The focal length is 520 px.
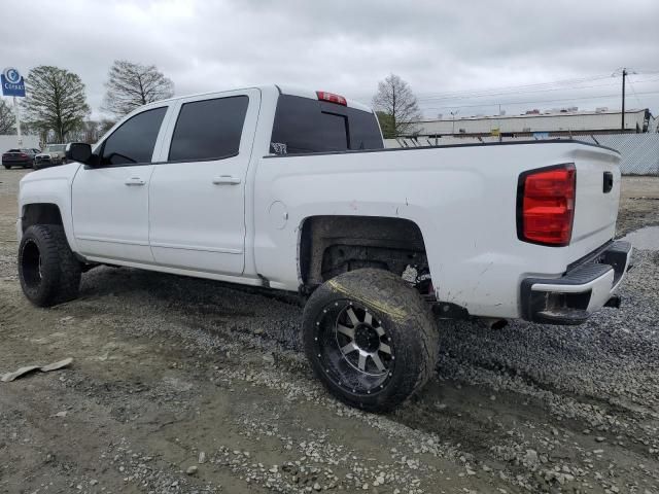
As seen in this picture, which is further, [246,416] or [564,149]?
[246,416]

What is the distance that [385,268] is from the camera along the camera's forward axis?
3.36 metres

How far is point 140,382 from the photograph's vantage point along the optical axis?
346 cm

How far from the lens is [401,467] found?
99.0 inches

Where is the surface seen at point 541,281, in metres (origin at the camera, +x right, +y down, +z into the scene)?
(1.02, 0.17, 2.51)

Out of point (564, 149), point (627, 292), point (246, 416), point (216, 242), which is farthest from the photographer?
point (627, 292)

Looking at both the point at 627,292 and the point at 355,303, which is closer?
the point at 355,303

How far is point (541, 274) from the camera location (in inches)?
99.7

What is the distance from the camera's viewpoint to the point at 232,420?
296cm

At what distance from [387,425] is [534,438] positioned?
0.77 m

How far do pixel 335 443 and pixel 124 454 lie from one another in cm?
107

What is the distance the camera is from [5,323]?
4.78m

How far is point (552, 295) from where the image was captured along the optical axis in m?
2.58

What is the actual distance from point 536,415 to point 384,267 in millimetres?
1235

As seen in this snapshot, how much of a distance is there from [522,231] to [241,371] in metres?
2.11

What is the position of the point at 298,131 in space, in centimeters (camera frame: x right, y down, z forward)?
(-23, -87, 390)

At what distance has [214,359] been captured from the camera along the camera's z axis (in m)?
3.82

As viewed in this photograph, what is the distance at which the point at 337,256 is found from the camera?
3.52 metres

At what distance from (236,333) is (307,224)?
4.73 ft

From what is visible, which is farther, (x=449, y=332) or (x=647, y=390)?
(x=449, y=332)

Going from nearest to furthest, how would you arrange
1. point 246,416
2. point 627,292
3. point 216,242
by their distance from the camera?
point 246,416
point 216,242
point 627,292

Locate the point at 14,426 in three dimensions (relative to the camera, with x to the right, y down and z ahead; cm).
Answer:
(-175, 100, 290)

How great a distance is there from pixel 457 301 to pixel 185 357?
2.14m
